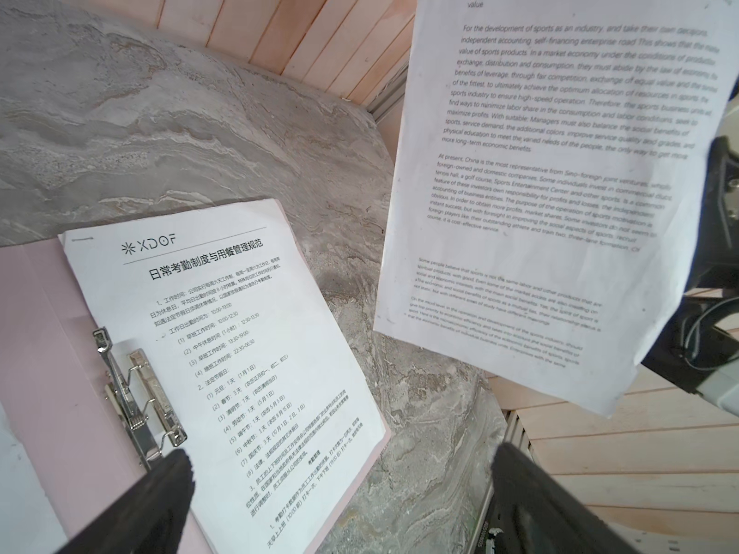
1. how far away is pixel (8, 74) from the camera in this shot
218 mm
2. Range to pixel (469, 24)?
195 mm
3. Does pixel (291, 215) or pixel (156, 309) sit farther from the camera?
Pixel (291, 215)
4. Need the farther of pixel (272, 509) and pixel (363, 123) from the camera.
Pixel (363, 123)
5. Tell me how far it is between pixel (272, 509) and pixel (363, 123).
648 mm
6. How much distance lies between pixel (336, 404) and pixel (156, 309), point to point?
204 mm
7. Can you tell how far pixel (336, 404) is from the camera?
343 mm
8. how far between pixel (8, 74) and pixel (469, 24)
338 mm
